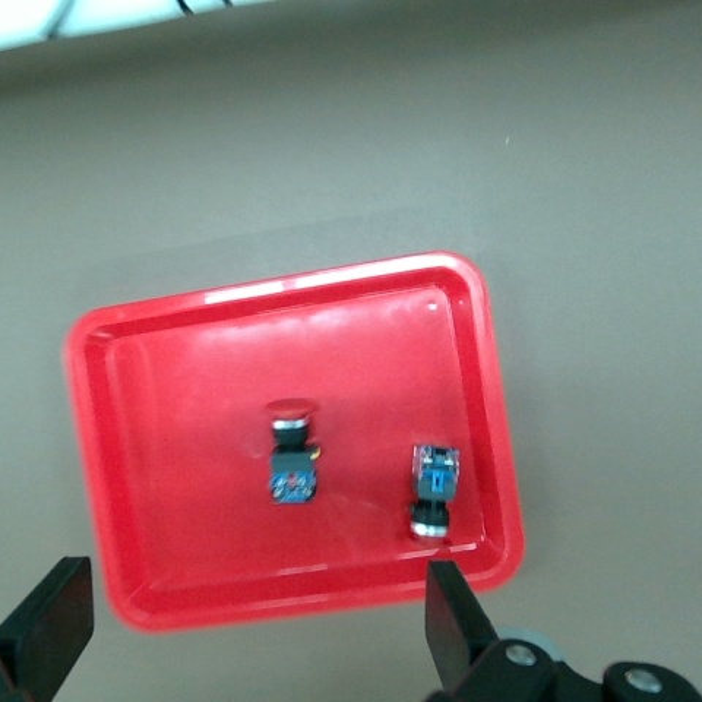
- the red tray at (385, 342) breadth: 33.4 centimetres
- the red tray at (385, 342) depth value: 45.9 centimetres
